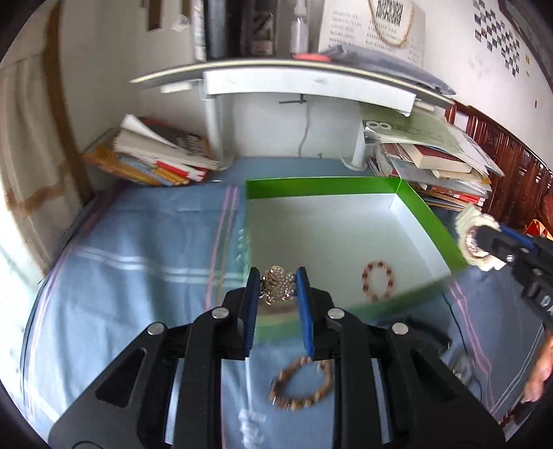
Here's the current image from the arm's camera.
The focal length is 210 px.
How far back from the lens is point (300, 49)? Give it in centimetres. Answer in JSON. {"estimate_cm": 26.9}
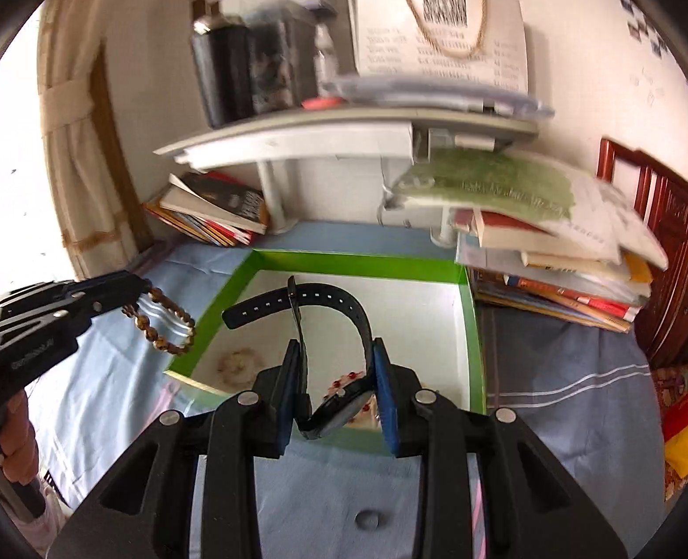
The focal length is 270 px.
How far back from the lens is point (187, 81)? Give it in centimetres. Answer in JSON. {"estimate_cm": 43.3}
